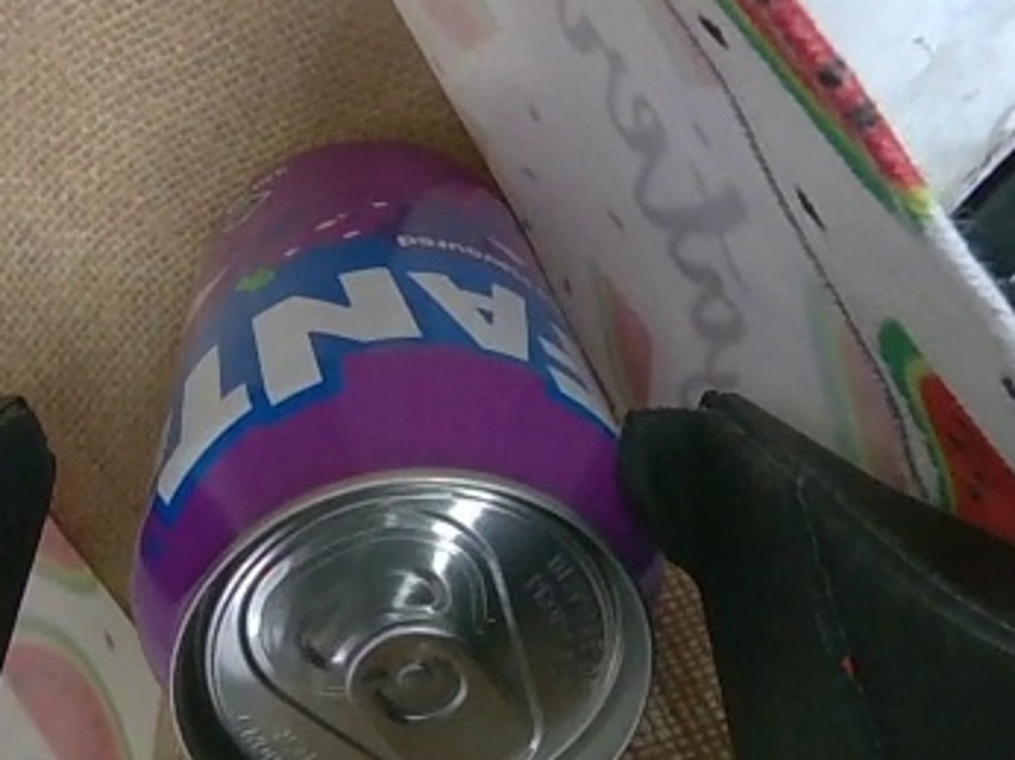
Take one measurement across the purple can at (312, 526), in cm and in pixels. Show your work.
Actual size ≈ 5.7 cm
Opposite edges: (136, 582), (615, 432)
Size in pixels = √((615 - 136)² + (582 - 432)²) = 502 px
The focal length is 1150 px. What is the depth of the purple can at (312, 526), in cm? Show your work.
Depth = focal length · actual size / size in pixels = 1150 · 5.7 / 502 = 13.1 cm
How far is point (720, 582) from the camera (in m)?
0.13
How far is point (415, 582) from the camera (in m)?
0.12
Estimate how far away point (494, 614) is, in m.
0.12
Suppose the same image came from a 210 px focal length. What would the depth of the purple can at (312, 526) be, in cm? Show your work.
Depth = focal length · actual size / size in pixels = 210 · 5.7 / 502 = 2.4 cm
